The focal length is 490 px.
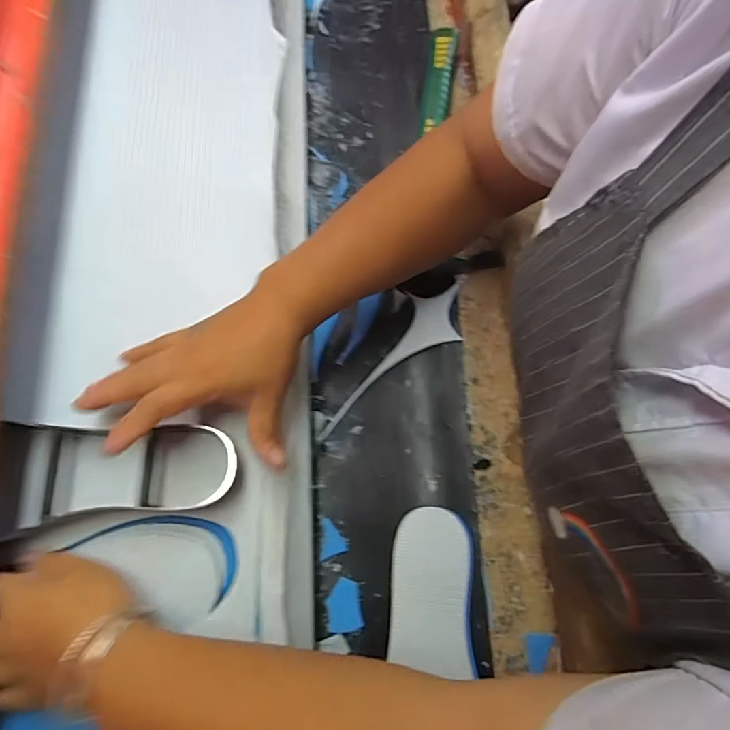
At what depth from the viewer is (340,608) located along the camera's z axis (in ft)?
1.327

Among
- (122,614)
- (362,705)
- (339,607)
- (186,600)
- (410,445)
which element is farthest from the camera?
(410,445)

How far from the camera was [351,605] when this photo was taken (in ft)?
1.328

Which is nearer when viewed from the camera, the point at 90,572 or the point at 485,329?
the point at 90,572

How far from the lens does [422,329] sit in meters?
0.470

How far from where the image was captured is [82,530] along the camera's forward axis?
14.49 inches

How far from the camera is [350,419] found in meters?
0.453

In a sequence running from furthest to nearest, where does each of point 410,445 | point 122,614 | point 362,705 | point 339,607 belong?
point 410,445 > point 339,607 > point 122,614 > point 362,705

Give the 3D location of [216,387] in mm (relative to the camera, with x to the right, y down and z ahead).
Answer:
(-104, 15, 345)

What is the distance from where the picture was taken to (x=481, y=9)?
22.04 inches

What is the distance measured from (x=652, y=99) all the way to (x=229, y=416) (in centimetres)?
32.7

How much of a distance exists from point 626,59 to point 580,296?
0.368ft

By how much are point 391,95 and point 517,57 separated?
0.282 metres

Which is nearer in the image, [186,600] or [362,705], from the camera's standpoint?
[362,705]

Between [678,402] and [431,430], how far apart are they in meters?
0.248

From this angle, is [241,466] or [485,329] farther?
[485,329]

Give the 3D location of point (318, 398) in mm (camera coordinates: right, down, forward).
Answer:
(-43, 31, 460)

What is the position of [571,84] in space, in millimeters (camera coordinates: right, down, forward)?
(112, -152, 268)

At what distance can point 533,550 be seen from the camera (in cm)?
41.2

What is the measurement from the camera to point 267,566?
0.369 meters

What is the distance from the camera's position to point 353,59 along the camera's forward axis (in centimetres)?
57.8

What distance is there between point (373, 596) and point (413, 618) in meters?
0.037

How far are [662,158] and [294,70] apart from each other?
443 mm
